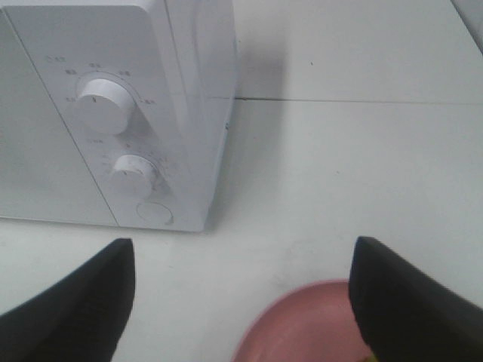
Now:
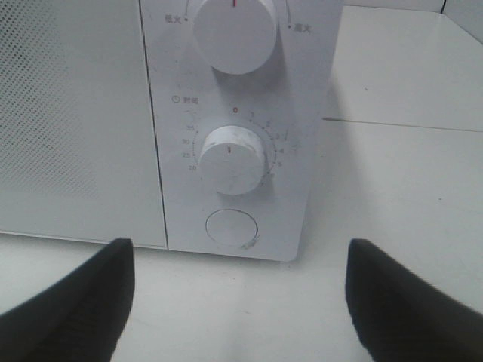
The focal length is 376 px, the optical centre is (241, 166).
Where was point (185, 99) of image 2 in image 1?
[94, 140]
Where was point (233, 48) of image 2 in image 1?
[104, 121]
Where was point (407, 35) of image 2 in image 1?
out of view
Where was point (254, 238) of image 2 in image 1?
[171, 218]
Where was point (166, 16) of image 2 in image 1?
[66, 98]
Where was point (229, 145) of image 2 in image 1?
[124, 171]
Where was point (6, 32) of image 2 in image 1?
out of view
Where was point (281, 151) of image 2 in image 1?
[167, 167]
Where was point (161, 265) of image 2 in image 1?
[118, 235]
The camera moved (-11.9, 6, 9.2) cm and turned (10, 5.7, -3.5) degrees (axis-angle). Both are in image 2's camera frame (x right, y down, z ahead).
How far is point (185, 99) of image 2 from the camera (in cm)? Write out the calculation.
In image 1: (94, 140)
Lens distortion: small
Corrected for the turn = (94, 140) rotated by (-10, -5.7, 3.5) degrees = (49, 196)
Parallax in x = 49 - 185 = -136 px
Pixels from centre = 49 - 241 = -192 px
Depth = (focal length * move right - pixels from centre * move ahead) / parallax = (376 * (-11.9) - (-192) * 9.2) / (-136) = (-4474.4 - (-1766.4)) / (-136) = -2708 / (-136) = 19.9 cm
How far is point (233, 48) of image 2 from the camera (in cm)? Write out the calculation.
In image 1: (104, 121)
Lens distortion: small
Corrected for the turn = (104, 121) rotated by (-10, -5.7, 3.5) degrees = (62, 177)
Parallax in x = 62 - 233 = -171 px
Pixels from centre = 62 - 241 = -179 px
Depth = (focal length * move right - pixels from centre * move ahead) / parallax = (376 * (-11.9) - (-179) * 9.2) / (-171) = (-4474.4 - (-1646.8)) / (-171) = -2827.6 / (-171) = 16.5 cm
